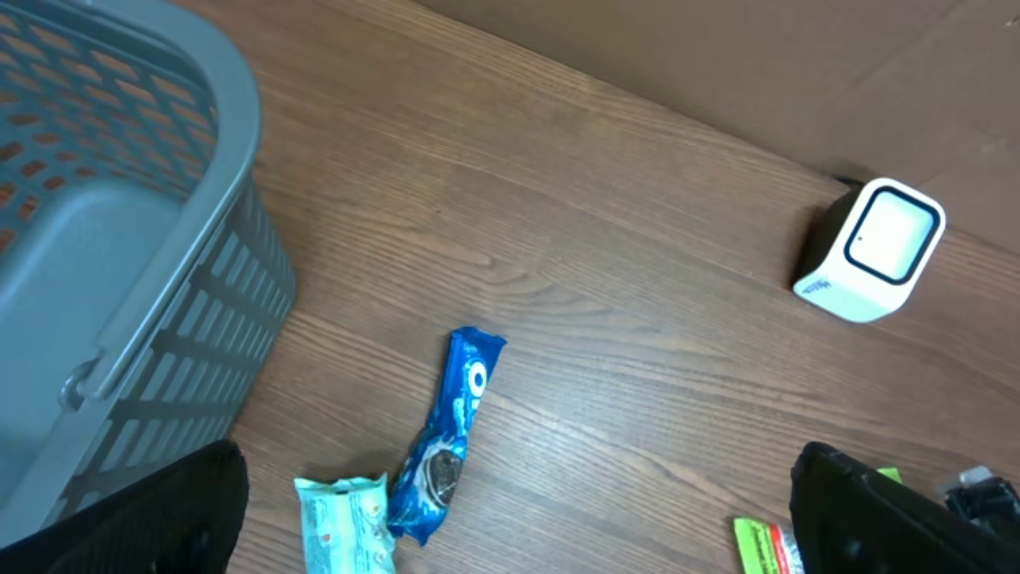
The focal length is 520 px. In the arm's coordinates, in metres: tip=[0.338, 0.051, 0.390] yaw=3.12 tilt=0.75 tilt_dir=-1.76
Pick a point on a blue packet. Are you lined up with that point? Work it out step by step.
Blue packet: pixel (426, 483)
Spot straight below the gripper: (447, 446)
Offset right in the picture ≈ -0.016 m
Offset up in the picture ≈ -0.030 m
Picture right, in the arm's axes = (cos(yaw), sin(yaw)) = (cos(3.12), sin(3.12)) = (-1.000, 0.022)
Picture up, in the arm's axes = (-sin(yaw), cos(yaw)) = (-0.022, -1.000)
Move = offset right × picture right + offset up × picture up = -0.016 × (-1.000, 0.022) + (-0.030) × (-0.022, -1.000) = (0.017, 0.030) m
Target = tip + move = (0.338, 0.051) + (0.017, 0.030) = (0.355, 0.081) m
Length of the move = √(0.017² + 0.030²) = 0.034 m
Lined up (within 0.02 m)? 0.034 ≥ 0.02, so no
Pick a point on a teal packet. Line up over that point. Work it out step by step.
Teal packet: pixel (345, 533)
Spot straight below the gripper: (447, 446)
Offset right in the picture ≈ -0.079 m
Offset up in the picture ≈ -0.068 m
Picture right, in the arm's axes = (cos(yaw), sin(yaw)) = (cos(3.12), sin(3.12)) = (-1.000, 0.022)
Picture up, in the arm's axes = (-sin(yaw), cos(yaw)) = (-0.022, -1.000)
Move = offset right × picture right + offset up × picture up = -0.079 × (-1.000, 0.022) + (-0.068) × (-0.022, -1.000) = (0.080, 0.066) m
Target = tip + move = (0.338, 0.051) + (0.080, 0.066) = (0.418, 0.117) m
Length of the move = √(0.080² + 0.066²) = 0.104 m
Lined up to begin with (within 0.02 m)? 0.104 ≥ 0.02, so no
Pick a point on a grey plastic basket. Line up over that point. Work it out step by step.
Grey plastic basket: pixel (147, 273)
Spot straight below the gripper: (447, 446)
Offset right in the picture ≈ -0.136 m
Offset up in the picture ≈ 0.071 m
Picture right, in the arm's axes = (cos(yaw), sin(yaw)) = (cos(3.12), sin(3.12)) = (-1.000, 0.022)
Picture up, in the arm's axes = (-sin(yaw), cos(yaw)) = (-0.022, -1.000)
Move = offset right × picture right + offset up × picture up = -0.136 × (-1.000, 0.022) + 0.071 × (-0.022, -1.000) = (0.134, -0.074) m
Target = tip + move = (0.338, 0.051) + (0.134, -0.074) = (0.472, -0.023) m
Length of the move = √(0.134² + (-0.074)²) = 0.153 m
Lined up to begin with (within 0.02 m)? 0.153 ≥ 0.02, so no
